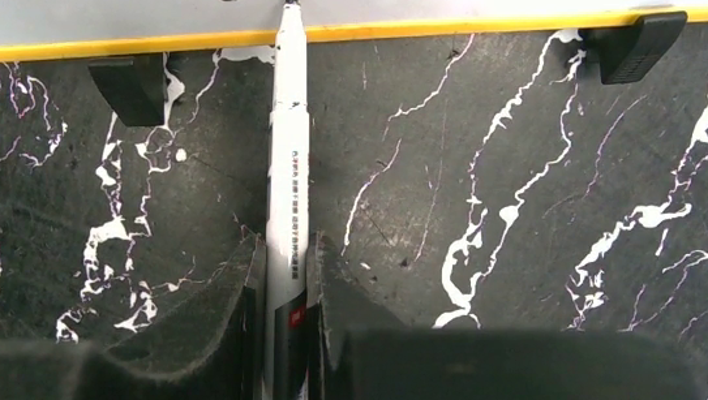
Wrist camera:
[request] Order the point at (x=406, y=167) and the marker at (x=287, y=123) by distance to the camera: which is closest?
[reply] Should be the marker at (x=287, y=123).
